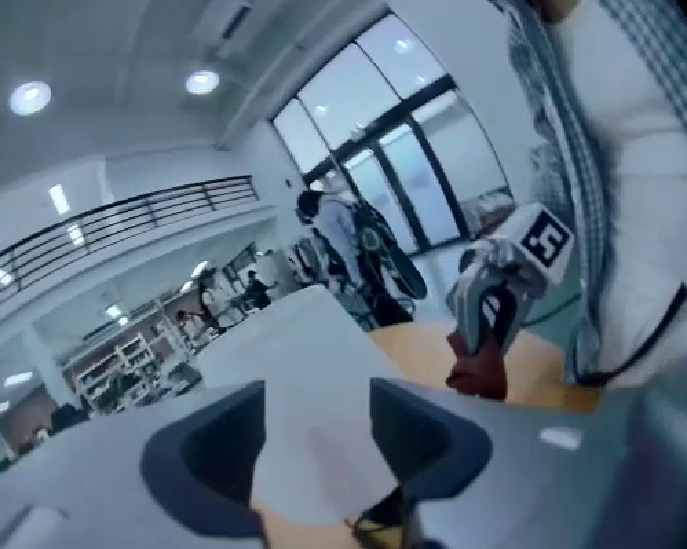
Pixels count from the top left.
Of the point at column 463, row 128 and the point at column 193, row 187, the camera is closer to the point at column 463, row 128.
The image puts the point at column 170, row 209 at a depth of 2.84 meters.
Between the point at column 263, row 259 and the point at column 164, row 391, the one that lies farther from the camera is the point at column 263, row 259.
